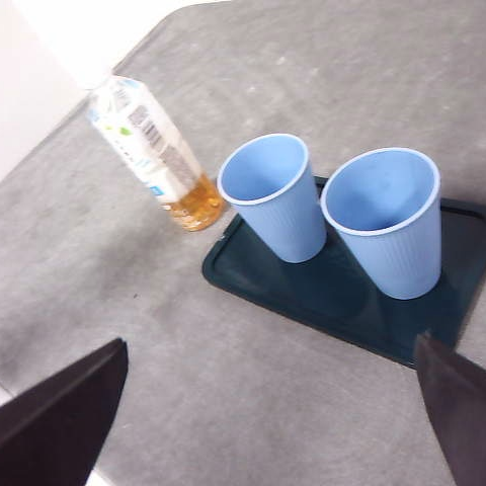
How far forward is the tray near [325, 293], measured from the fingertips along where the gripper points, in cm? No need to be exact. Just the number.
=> 27
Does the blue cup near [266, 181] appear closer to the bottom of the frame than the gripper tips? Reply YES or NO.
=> NO.
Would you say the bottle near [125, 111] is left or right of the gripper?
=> left
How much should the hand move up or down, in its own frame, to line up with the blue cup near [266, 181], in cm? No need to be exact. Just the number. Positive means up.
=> -3
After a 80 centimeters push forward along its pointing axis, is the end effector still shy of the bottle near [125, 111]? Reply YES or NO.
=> NO.
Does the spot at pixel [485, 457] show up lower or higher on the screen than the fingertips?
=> Lower.
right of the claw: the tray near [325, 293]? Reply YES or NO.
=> YES.
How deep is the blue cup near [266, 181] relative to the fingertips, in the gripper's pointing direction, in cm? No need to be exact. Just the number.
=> 32
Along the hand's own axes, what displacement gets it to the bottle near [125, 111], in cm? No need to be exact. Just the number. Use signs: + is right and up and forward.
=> (-13, 3, 32)
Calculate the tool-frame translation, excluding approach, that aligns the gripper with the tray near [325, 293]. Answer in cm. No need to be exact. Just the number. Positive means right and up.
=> (5, -12)
